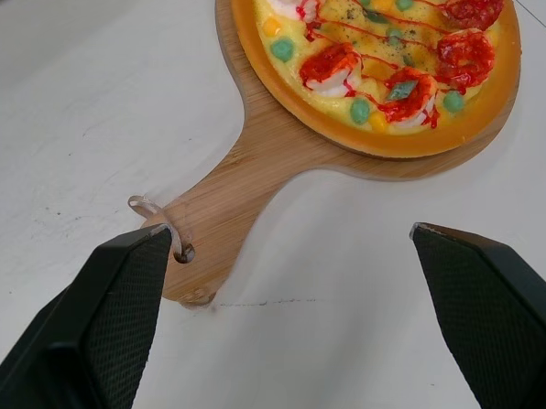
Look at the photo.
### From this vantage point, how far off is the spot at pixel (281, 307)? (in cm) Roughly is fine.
Looks like 19 cm.

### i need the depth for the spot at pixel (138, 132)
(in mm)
195 mm or so.

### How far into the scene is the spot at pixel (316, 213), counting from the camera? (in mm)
204 mm or so.

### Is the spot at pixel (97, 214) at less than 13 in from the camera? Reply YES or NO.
YES

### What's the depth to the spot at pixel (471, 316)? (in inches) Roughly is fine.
The depth is 3 in.

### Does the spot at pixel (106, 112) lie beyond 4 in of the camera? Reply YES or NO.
YES

